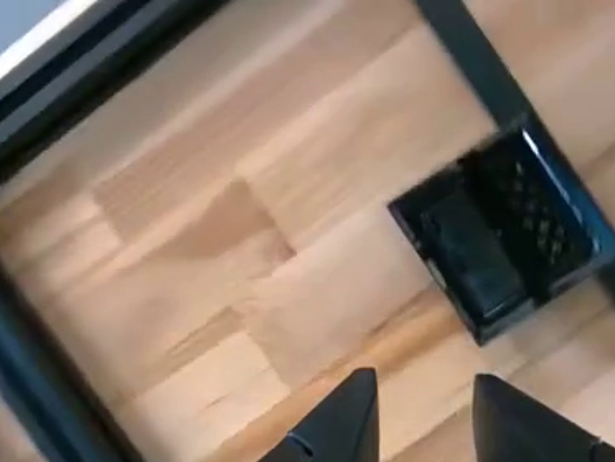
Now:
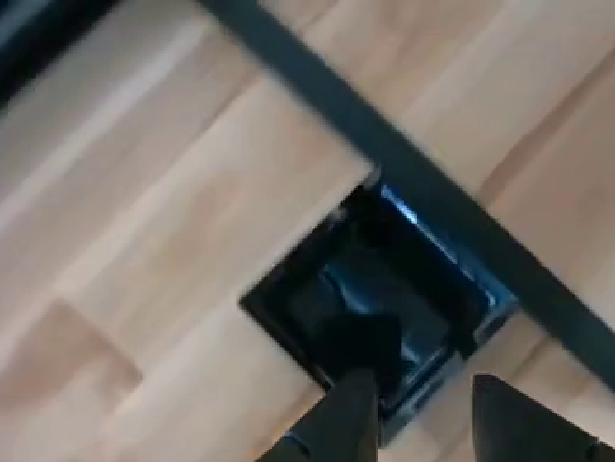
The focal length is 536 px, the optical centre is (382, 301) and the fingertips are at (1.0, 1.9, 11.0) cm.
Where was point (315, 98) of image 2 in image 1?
[458, 55]
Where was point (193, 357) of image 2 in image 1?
[339, 244]
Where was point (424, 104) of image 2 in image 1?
[548, 80]
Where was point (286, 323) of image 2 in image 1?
[417, 231]
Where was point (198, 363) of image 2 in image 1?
[342, 250]
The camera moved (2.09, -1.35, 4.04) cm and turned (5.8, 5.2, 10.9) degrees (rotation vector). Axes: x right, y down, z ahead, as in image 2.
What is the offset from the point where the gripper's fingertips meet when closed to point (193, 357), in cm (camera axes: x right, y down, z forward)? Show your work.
Same point in image 1: (339, 244)
Lens distortion: small
Without the rotation = (339, 244) rotated by (-5.8, -5.2, -10.9) degrees = (285, 312)
Parallax in x = 285 - 193 = 92 px
Pixels from centre = 285 - 382 = -97 px
Depth = (focal length * move right - pixels from centre * move ahead) / parallax = (536 * 2.09 - (-97) * 4.04) / 92 = (1120.24 - (-391.88)) / 92 = 1512.12 / 92 = 16.4 cm
Right of the camera = (x - centre x) * depth / focal length = (193 - 382) * 16.4 / 536 = -5.8 cm
Down from the camera = (y - centre y) * depth / focal length = (357 - 301) * 16.4 / 536 = 1.7 cm
Offset = (right, down, depth) - fingertips = (-5.8, 1.7, 16.4) - (1.0, 1.9, 11.0) = (-6.8, -0.2, 5.4) cm
Between the fingers? no
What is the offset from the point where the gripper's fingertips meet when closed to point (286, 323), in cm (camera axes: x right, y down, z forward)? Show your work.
Same point in image 1: (417, 231)
Lens distortion: small
Without the rotation = (417, 231) rotated by (-5.8, -5.2, -10.9) degrees = (360, 285)
Parallax in x = 360 - 286 = 74 px
Pixels from centre = 360 - 382 = -22 px
Depth = (focal length * move right - pixels from centre * move ahead) / parallax = (536 * 2.09 - (-22) * 4.04) / 74 = (1120.24 - (-88.88)) / 74 = 1209.12 / 74 = 16.3 cm
Right of the camera = (x - centre x) * depth / focal length = (286 - 382) * 16.3 / 536 = -2.9 cm
Down from the camera = (y - centre y) * depth / focal length = (323 - 301) * 16.3 / 536 = 0.7 cm
Offset = (right, down, depth) - fingertips = (-2.9, 0.7, 16.3) - (1.0, 1.9, 11.0) = (-3.9, -1.2, 5.3) cm
Between the fingers? no
